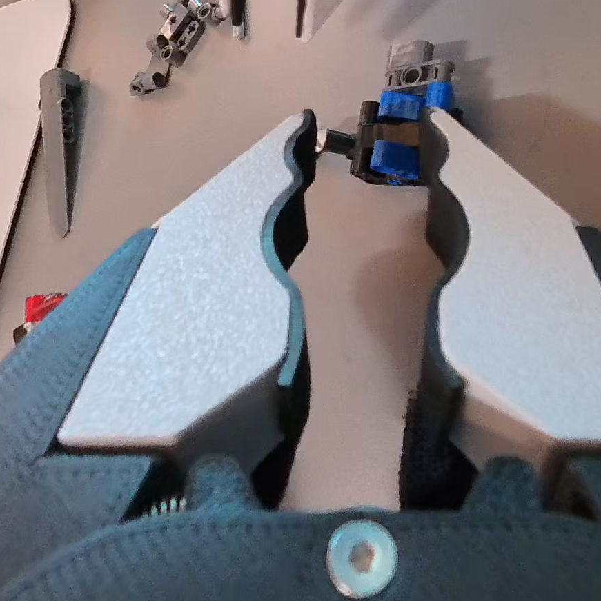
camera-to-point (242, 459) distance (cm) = 8.0
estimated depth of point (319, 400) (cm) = 18.4
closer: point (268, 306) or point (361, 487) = point (268, 306)
